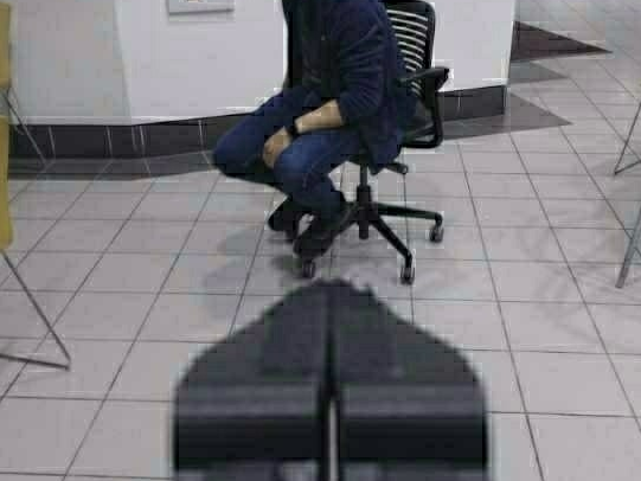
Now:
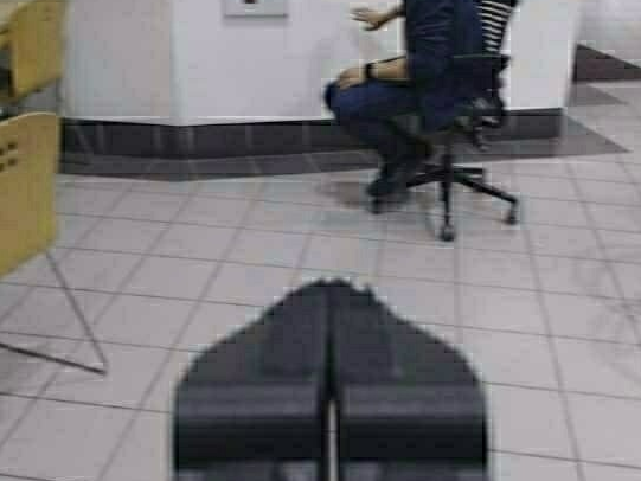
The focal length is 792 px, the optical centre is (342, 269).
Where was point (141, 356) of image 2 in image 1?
[104, 348]
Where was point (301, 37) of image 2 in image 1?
[244, 31]
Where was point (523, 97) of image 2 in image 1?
[466, 80]
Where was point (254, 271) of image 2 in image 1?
[211, 261]
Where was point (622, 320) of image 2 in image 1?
[565, 281]
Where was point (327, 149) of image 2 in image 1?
hidden
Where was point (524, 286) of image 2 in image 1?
[473, 257]
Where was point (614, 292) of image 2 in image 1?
[557, 256]
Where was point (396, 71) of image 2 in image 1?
moved
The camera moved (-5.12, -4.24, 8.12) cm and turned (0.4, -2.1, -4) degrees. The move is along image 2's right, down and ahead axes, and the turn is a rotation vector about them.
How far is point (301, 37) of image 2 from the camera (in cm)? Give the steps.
Same point in image 1: (244, 31)
Lens distortion: small
Without the rotation = (244, 31) rotated by (-0.4, 2.1, 4) degrees = (290, 33)
Disparity in x = 290 − 301 = -11 px
Pixels from centre = 290 − 342 = -52 px
Depth = (focal length × move right − pixels from centre × move ahead) ÷ disparity = (792 × (-5.12) − (-52) × 8.12) ÷ (-11) = (-4055.04 − (-422.24)) ÷ (-11) = -3632.8 ÷ (-11) = 330.3 cm
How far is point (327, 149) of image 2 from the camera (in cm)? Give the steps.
Same point in image 1: hidden, so can't triangulate
Depth ≈ 355.2 cm
